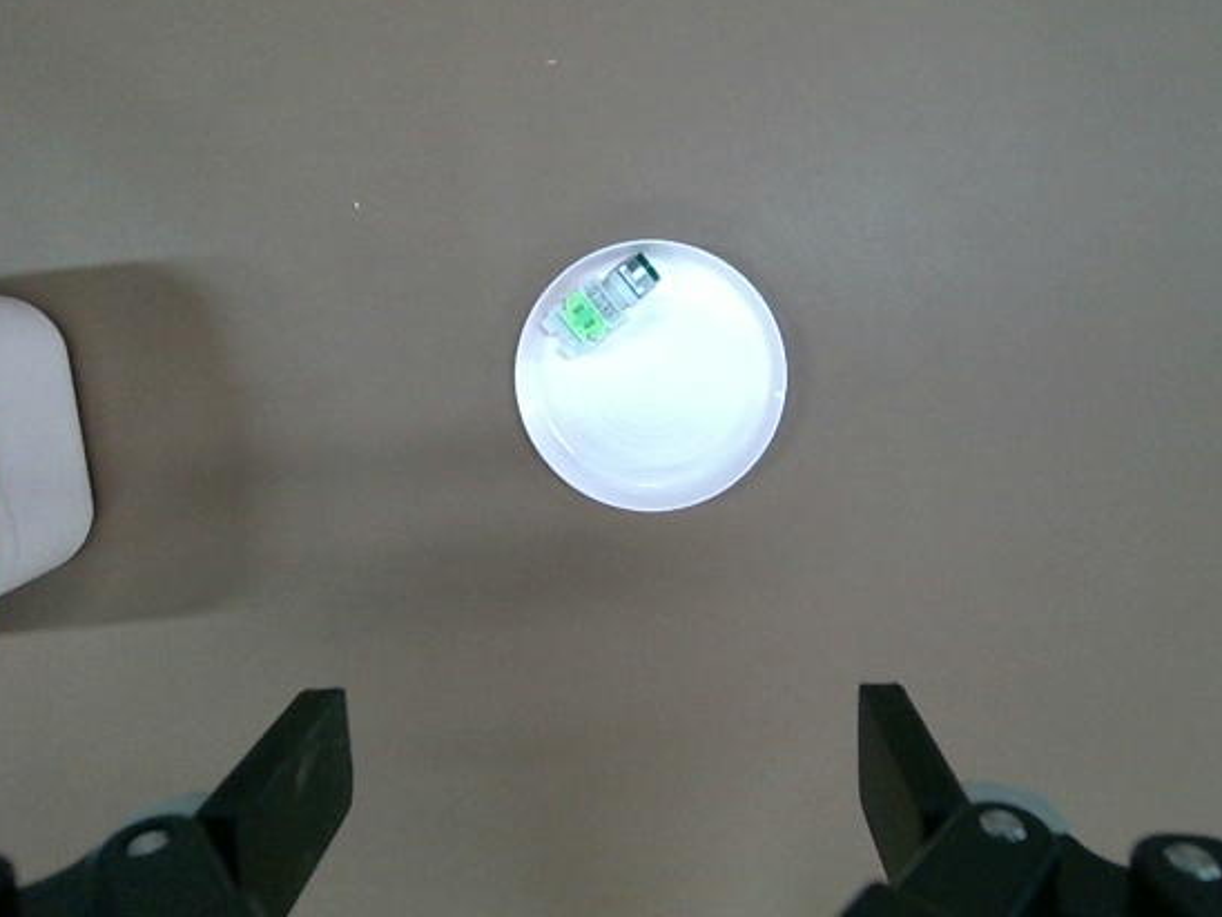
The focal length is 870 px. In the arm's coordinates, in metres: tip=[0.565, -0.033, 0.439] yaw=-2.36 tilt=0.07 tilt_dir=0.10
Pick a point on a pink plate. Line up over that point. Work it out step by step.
Pink plate: at (681, 429)
Going straight down, the gripper lands at: (675, 426)
Offset right in the image ≈ 0.004 m
Offset up in the image ≈ -0.002 m
Image right, in the arm's axes = (cos(yaw), sin(yaw)) = (cos(-2.36), sin(-2.36)) = (-0.710, -0.704)
Image up, in the arm's axes = (-sin(yaw), cos(yaw)) = (0.704, -0.710)
Move = offset right × image right + offset up × image up = 0.004 × (-0.710, -0.704) + (-0.002) × (0.704, -0.710) = (-0.004, -0.001) m
Goal = tip + move = (0.565, -0.033) + (-0.004, -0.001) = (0.561, -0.034) m
Distance to move = √((-0.004)² + (-0.001)²) = 0.004 m
Lined up before the move (within 0.02 m)? 0.004 < 0.02, so yes
